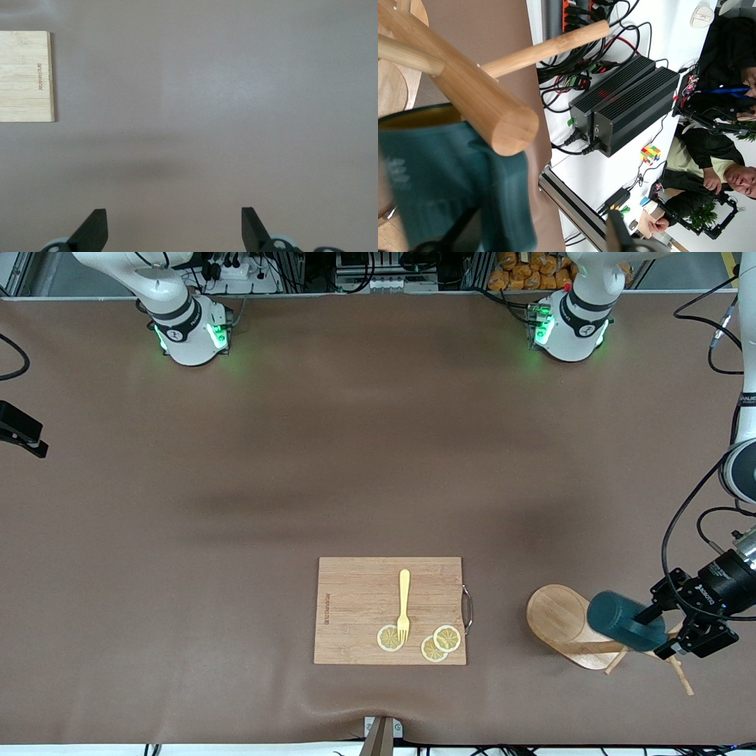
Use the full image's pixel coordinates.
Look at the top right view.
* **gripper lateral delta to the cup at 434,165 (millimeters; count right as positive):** -54
